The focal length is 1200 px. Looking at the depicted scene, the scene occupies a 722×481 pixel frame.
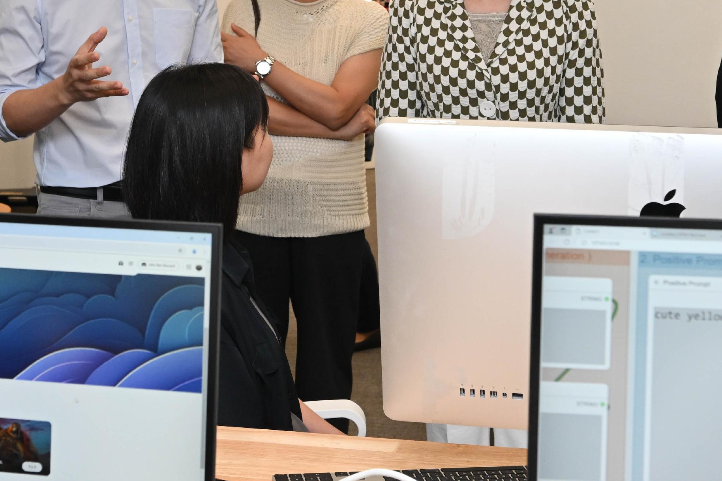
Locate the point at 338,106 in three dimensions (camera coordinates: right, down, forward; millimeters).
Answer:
(-61, -364, 3253)

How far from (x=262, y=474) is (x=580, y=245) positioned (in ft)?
2.63

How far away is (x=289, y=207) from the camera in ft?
10.8

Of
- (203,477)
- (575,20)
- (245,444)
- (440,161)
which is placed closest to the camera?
(203,477)

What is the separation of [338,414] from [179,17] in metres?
1.26

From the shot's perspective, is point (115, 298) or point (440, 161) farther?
point (440, 161)

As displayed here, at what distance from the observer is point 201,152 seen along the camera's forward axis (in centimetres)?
185

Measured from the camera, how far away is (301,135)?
3.30m

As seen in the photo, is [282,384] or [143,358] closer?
[143,358]

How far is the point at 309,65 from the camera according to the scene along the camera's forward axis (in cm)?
340

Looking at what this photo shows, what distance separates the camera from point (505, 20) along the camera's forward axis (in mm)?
2604

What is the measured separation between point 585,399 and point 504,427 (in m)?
0.51

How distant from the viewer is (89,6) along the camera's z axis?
2.85 metres

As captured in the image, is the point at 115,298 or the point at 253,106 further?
the point at 253,106

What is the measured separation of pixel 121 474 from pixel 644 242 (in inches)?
18.6

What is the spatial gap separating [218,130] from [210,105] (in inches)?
1.7

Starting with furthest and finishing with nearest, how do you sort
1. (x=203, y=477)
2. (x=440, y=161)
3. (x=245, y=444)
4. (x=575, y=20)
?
(x=575, y=20)
(x=245, y=444)
(x=440, y=161)
(x=203, y=477)

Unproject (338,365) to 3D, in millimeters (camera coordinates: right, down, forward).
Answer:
(-63, 345, 3403)

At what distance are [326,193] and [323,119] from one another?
0.69ft

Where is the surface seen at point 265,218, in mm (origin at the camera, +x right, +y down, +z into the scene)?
(-263, -61, 3314)

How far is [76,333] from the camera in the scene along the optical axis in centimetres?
101

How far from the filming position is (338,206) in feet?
10.9

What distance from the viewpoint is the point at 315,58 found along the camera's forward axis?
3399mm
